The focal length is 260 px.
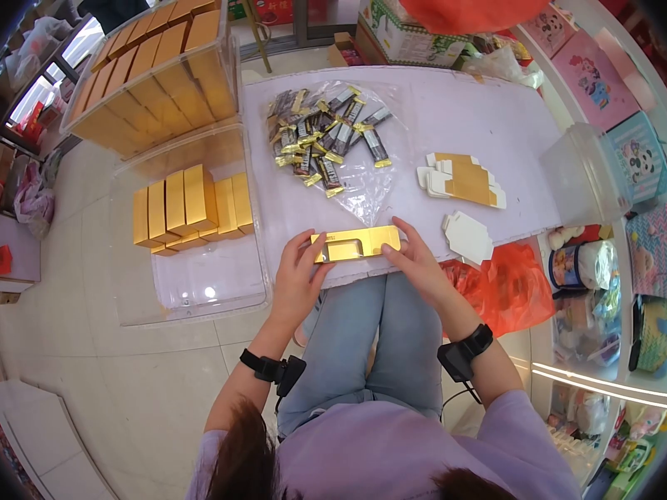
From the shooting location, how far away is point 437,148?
482 mm

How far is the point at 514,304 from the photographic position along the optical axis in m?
0.785

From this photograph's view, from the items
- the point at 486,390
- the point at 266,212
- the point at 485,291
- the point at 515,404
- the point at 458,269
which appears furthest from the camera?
the point at 485,291

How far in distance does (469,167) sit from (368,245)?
29.6 centimetres

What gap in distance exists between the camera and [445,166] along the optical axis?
45.4cm

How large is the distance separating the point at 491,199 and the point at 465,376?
1.158 ft

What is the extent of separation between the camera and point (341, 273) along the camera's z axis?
0.431m

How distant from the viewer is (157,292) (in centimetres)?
40.8

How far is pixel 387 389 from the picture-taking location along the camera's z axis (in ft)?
1.562

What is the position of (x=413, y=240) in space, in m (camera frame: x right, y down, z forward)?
(0.126, -0.015, 0.387)

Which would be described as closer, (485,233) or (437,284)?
(437,284)

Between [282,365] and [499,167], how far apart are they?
2.031 feet

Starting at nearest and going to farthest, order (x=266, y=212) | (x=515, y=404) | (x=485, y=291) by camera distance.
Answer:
(x=515, y=404) < (x=266, y=212) < (x=485, y=291)

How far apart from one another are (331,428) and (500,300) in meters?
0.879

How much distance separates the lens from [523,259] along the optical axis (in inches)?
33.39

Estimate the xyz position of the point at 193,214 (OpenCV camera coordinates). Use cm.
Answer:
(-20.8, -5.2, 33.8)

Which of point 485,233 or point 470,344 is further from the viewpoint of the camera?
point 485,233

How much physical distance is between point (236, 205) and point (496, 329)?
3.165ft

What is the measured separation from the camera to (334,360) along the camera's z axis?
46.1cm

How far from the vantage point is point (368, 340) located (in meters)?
0.490

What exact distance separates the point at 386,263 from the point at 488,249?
224mm

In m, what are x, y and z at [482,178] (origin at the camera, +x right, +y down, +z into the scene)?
(0.320, -0.156, 0.470)

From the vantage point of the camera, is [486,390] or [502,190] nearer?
[486,390]
